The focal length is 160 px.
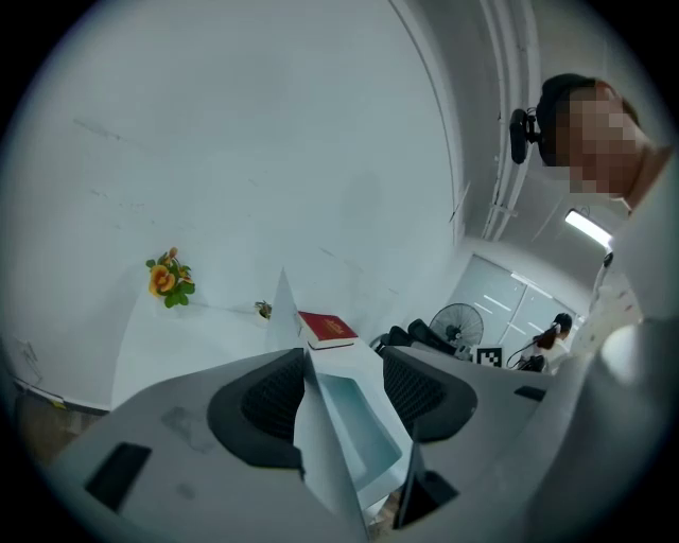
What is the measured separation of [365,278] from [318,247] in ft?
1.245

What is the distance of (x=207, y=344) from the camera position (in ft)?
0.938

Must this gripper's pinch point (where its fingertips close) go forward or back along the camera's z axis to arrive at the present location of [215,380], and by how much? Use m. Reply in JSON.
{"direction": "back", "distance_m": 0.063}

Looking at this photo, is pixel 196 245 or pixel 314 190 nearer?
pixel 196 245

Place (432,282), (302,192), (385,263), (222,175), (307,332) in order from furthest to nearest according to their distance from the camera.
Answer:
1. (432,282)
2. (385,263)
3. (307,332)
4. (302,192)
5. (222,175)

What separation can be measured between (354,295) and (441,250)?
1.412m

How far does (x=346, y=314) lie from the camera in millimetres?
884

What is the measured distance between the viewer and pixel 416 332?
91.9cm

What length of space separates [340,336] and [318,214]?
1.523 feet

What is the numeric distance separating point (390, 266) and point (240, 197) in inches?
34.32

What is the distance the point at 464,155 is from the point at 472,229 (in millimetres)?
1656

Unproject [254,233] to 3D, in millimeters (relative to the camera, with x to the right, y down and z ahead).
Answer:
(-237, -94, 391)

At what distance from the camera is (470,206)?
1.965 m

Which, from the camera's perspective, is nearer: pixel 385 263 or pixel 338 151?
pixel 338 151

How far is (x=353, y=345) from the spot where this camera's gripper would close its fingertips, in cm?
67.3

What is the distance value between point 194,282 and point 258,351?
250mm

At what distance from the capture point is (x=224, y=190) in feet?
0.976

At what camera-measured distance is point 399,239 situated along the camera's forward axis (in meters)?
0.905

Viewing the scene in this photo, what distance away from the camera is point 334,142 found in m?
0.408

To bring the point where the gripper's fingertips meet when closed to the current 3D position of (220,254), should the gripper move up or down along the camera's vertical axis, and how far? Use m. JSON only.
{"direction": "up", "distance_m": 0.091}

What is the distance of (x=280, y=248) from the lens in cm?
46.5

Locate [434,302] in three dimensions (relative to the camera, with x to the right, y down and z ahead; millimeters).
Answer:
(1479, 549, 2335)

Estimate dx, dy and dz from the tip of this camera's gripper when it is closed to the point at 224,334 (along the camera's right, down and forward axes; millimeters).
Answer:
(-317, 119, 235)

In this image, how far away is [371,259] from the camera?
80.4cm

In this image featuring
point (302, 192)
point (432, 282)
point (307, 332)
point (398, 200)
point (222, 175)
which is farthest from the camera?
point (432, 282)

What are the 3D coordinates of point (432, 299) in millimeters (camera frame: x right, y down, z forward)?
(1454, 501, 2365)

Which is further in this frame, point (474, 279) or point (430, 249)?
point (474, 279)
